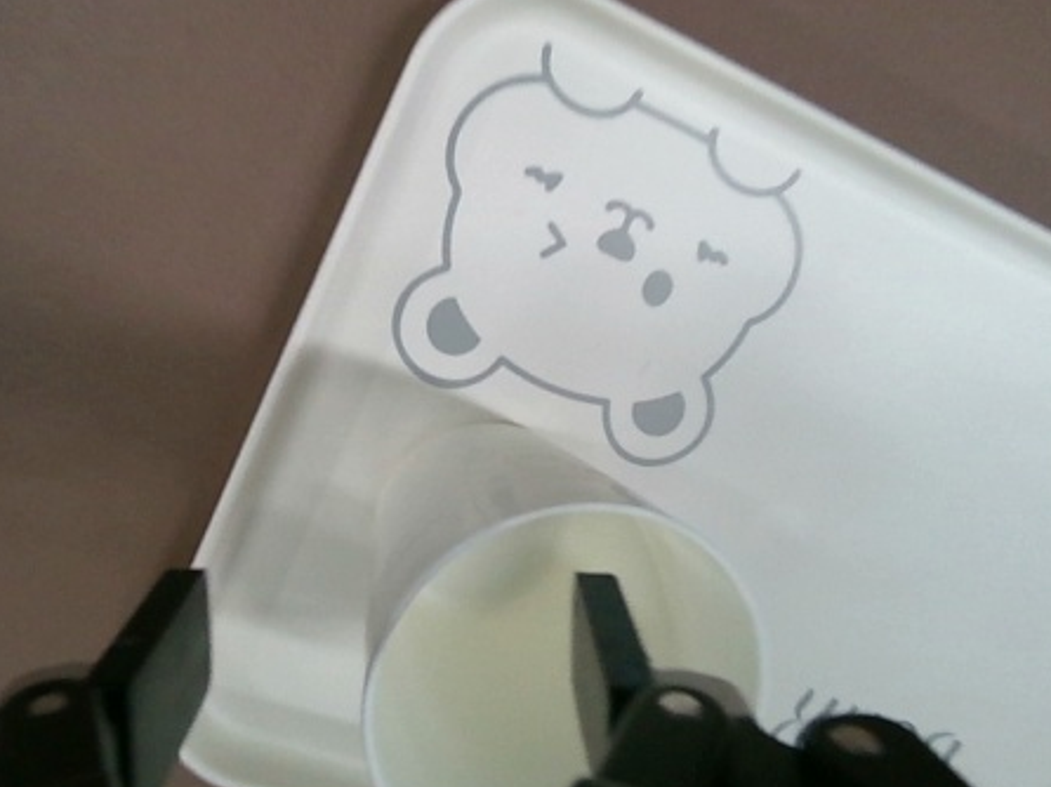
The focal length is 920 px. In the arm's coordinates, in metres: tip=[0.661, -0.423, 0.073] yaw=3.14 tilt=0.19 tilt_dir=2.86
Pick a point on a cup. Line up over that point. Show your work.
Cup: pixel (493, 514)
Spot straight below the gripper: (388, 645)
Error right in the picture ~ 0.018 m
Error up in the picture ~ 0.025 m
Picture right, in the arm's axes = (cos(yaw), sin(yaw)) = (cos(3.14), sin(3.14)) = (-1.000, 0.002)
Picture up, in the arm's axes = (-sin(yaw), cos(yaw)) = (-0.002, -1.000)
Move = error right * picture right + error up * picture up = 0.018 * (-1.000, 0.002) + 0.025 * (-0.002, -1.000) = (-0.018, -0.025) m
New position = tip + move = (0.661, -0.423) + (-0.018, -0.025) = (0.643, -0.448) m
Length of the move = sqrt((-0.018)**2 + (-0.025)**2) = 0.031 m
Lined up before the move (within 0.02 m)? 0.031 >= 0.02, so no
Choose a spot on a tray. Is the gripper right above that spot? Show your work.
Tray: pixel (609, 243)
Spot straight below the gripper: (388, 645)
Error right in the picture ~ 0.067 m
Error up in the picture ~ 0.065 m
Picture right, in the arm's axes = (cos(yaw), sin(yaw)) = (cos(3.14), sin(3.14)) = (-1.000, 0.002)
Picture up, in the arm's axes = (-sin(yaw), cos(yaw)) = (-0.002, -1.000)
Move = error right * picture right + error up * picture up = 0.067 * (-1.000, 0.002) + 0.065 * (-0.002, -1.000) = (-0.067, -0.065) m
New position = tip + move = (0.661, -0.423) + (-0.067, -0.065) = (0.594, -0.488) m
Length of the move = sqrt((-0.067)**2 + (-0.065)**2) = 0.093 m
Lined up (within 0.02 m)? 0.093 >= 0.02, so no
